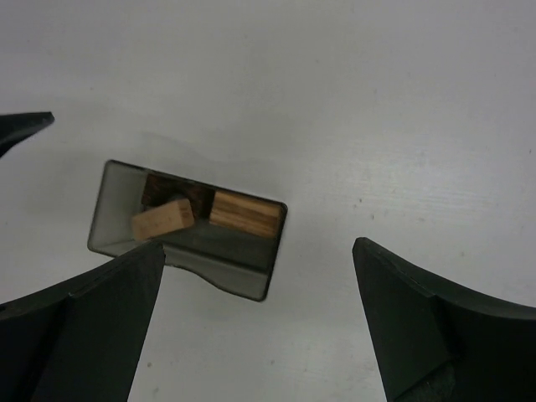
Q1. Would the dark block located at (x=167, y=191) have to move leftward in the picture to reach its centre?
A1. no

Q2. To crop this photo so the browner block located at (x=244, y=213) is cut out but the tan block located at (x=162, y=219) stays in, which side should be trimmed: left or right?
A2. right

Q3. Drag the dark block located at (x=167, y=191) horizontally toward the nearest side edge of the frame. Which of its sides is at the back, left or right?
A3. right

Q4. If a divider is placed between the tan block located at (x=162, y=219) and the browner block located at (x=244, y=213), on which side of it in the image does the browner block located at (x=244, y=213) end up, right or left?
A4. right

